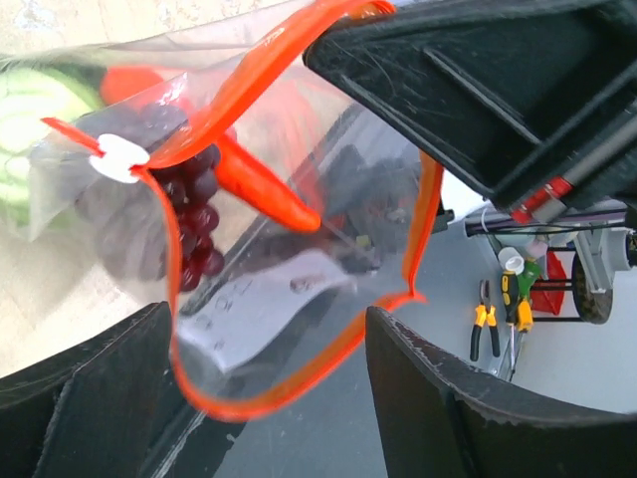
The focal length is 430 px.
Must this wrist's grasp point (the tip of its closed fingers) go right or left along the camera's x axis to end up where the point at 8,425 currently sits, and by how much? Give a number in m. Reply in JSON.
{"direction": "left", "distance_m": 0.026}

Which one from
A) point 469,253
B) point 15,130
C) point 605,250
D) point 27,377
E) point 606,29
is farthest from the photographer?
point 605,250

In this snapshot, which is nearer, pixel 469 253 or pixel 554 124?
pixel 554 124

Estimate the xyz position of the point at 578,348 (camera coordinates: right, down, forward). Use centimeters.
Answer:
(128.9, 54.2, 221.1)

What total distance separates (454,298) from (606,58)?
2.040ft

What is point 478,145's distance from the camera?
0.507 ft

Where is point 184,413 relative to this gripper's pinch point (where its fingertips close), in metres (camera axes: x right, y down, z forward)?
(-0.101, 0.129, 0.223)

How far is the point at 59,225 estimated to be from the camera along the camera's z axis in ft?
1.014

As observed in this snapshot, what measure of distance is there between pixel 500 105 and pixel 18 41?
0.341 meters

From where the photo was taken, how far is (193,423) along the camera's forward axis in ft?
1.229

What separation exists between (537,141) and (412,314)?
1.675 feet

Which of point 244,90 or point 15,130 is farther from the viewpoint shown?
point 15,130

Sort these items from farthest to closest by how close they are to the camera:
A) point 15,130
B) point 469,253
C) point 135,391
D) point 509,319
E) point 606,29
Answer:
point 509,319 > point 469,253 > point 15,130 > point 606,29 > point 135,391

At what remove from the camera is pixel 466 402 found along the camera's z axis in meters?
0.070

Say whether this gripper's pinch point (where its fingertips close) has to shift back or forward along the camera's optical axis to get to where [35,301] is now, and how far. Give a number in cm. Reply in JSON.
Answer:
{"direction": "forward", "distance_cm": 15.1}

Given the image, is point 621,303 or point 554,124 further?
point 621,303

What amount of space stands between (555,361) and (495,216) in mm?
1826

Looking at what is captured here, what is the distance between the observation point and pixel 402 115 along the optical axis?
14.9 cm

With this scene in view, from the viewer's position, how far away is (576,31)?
132 mm

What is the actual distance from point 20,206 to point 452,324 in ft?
2.068

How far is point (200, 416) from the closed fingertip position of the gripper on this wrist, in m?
0.283

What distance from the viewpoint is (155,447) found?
34.9 centimetres

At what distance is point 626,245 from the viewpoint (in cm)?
121.9

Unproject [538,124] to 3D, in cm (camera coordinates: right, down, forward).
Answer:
(7.1, -3.7, 14.4)

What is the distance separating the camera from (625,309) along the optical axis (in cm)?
226.7

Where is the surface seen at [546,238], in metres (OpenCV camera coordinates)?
(0.424, -0.001, 0.827)

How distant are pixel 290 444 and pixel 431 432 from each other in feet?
1.364
